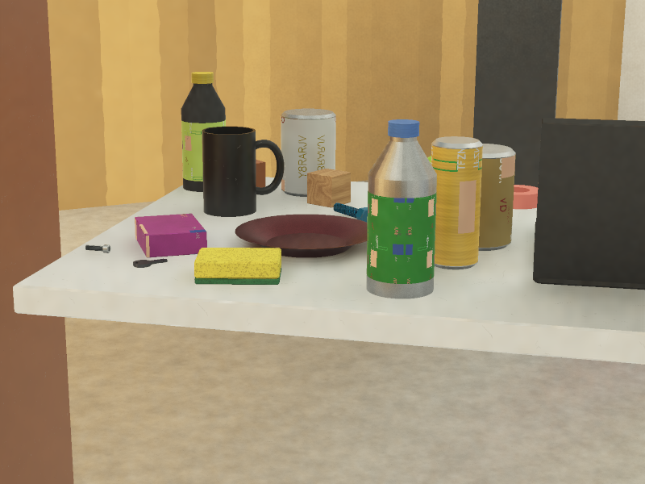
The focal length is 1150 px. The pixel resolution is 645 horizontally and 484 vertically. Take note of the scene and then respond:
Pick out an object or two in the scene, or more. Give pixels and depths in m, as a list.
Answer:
- can [457,201]: 1.182 m

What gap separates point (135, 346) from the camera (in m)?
3.238

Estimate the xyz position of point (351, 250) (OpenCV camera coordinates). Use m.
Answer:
(0.032, 0.009, 1.278)

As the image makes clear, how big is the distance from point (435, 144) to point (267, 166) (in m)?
4.077

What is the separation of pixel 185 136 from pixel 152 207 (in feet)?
0.438

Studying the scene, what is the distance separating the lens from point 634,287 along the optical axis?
113.9 centimetres

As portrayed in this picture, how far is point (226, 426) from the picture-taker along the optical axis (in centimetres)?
271.0

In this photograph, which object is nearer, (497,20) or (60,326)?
(60,326)

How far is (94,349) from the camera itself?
10.533ft

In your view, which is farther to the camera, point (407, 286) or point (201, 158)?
point (201, 158)

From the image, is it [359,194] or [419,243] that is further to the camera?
[359,194]

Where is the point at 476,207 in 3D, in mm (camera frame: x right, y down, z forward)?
(160, -36, 1193)

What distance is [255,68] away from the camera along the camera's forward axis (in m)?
5.098

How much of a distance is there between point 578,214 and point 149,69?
3995mm

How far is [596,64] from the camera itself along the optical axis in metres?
5.943

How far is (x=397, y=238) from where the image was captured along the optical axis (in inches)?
42.97

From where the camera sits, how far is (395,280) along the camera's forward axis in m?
1.102

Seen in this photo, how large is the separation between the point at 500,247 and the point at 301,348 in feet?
6.511
